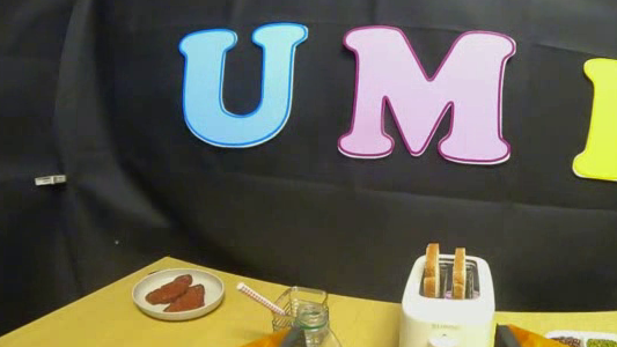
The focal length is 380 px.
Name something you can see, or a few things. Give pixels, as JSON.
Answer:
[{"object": "cup", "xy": [300, 309]}]

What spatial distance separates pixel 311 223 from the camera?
2.641 feet

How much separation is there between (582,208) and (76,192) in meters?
1.305

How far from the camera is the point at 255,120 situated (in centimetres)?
80.8

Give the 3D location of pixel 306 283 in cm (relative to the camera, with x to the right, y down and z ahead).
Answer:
(-1.4, 28.8, 84.0)

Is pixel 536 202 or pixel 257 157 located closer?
pixel 536 202

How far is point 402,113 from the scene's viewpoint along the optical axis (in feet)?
2.325

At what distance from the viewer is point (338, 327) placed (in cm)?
60.8

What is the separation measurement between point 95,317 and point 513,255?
0.867 m

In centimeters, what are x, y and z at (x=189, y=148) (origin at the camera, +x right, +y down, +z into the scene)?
(-29.0, -6.7, 88.3)

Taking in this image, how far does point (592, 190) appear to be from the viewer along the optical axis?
606mm

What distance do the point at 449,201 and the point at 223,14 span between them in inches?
27.51

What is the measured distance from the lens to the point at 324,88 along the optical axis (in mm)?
752

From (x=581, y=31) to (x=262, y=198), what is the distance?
0.797 m

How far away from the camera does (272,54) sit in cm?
77.7

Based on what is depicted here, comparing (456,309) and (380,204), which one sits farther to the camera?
(380,204)

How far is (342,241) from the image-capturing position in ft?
2.589
